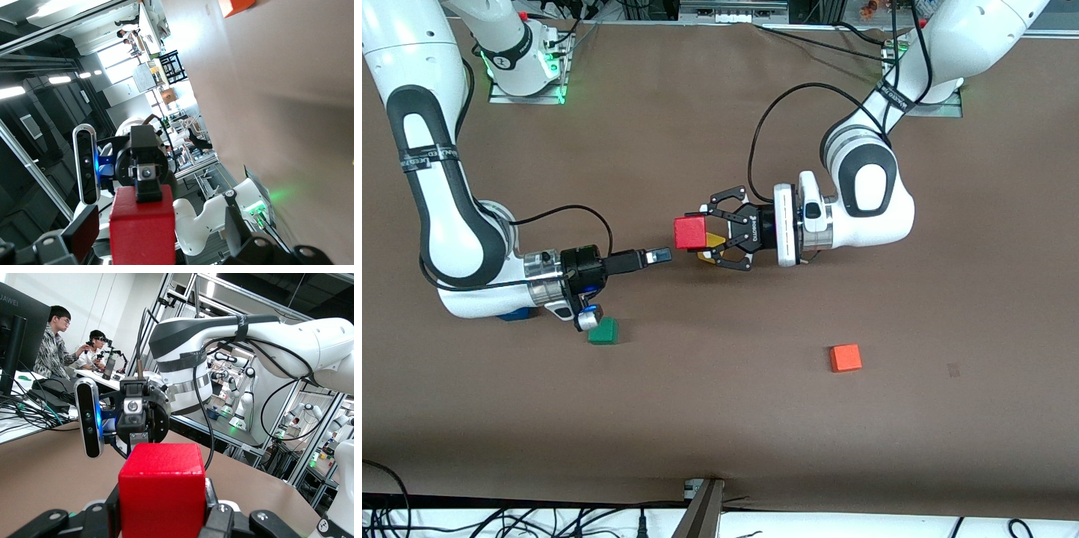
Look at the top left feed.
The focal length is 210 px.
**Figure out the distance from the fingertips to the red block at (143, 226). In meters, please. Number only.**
0.04

